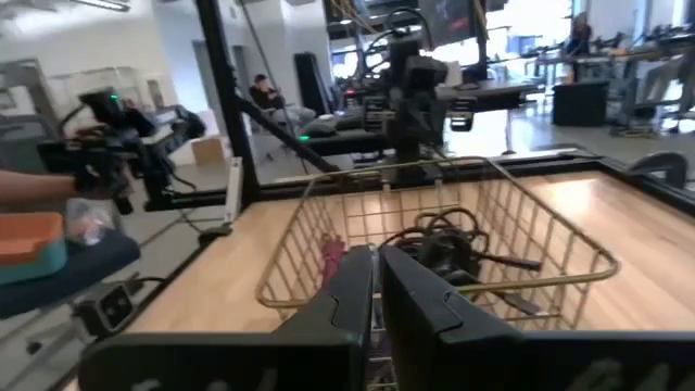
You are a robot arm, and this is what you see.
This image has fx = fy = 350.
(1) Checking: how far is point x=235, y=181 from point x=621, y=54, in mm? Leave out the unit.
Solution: 5191
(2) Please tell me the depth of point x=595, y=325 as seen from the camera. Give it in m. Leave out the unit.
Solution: 0.330
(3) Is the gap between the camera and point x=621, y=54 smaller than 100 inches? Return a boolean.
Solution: False
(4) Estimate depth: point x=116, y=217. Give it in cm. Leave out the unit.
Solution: 174.5
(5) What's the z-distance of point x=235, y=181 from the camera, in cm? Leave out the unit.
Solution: 77.1
